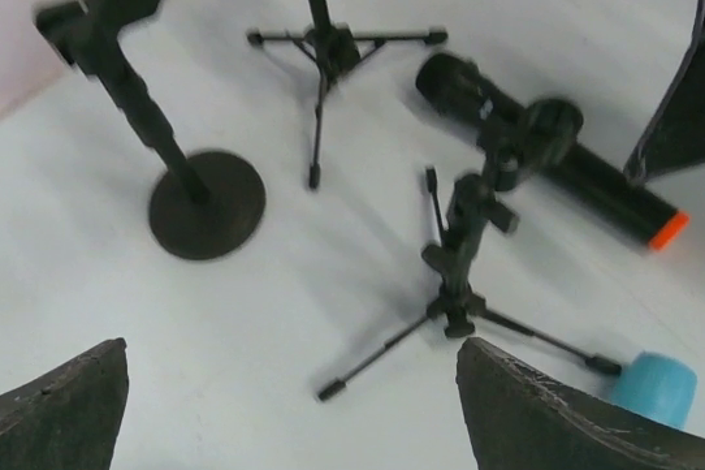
Does the low tripod at (329,43) lie left or right of the jaws?
Answer: right
how far left or right do the fingers have to go to be in line with the black microphone at (457,89)
(Unit: mm)
Answer: right 135 millimetres
how far ahead of the gripper tips is the low tripod at (329,43) along its axis
(Unit: mm)
Answer: 373 millimetres
